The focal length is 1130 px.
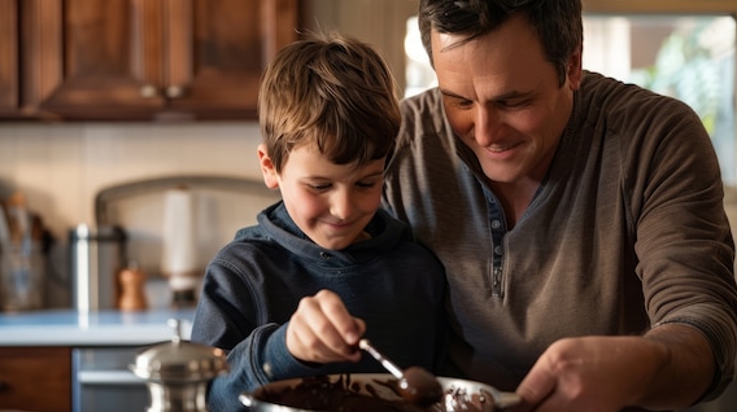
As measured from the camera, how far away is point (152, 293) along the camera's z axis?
354 cm

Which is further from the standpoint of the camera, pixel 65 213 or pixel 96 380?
pixel 65 213

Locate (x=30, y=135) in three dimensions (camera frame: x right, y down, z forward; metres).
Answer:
(-1.09, -0.23, 3.64)

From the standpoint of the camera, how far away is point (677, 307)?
4.74 ft

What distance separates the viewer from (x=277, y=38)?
325 centimetres

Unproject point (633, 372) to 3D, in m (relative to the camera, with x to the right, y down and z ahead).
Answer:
(0.28, 0.18, 1.22)

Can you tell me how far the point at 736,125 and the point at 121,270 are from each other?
81.3 inches

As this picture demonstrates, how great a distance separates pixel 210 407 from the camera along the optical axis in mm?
1391

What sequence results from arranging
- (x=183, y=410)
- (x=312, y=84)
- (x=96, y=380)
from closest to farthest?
(x=183, y=410) < (x=312, y=84) < (x=96, y=380)

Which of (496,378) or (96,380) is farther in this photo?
(96,380)

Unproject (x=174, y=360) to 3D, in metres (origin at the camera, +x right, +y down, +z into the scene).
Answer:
(-0.16, 0.13, 0.94)

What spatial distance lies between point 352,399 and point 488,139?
49cm

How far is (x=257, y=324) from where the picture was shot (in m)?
1.53

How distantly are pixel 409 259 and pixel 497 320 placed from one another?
159mm

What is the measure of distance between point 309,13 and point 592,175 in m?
2.00

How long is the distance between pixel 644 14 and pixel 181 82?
1.55 metres

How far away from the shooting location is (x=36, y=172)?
364 centimetres

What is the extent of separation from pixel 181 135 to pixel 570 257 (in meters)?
2.21

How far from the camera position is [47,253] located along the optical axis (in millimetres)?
3624

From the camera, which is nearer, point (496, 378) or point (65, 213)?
point (496, 378)

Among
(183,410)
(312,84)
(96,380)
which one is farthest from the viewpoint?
(96,380)

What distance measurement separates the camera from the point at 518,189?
1.73 meters

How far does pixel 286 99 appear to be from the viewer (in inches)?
60.9
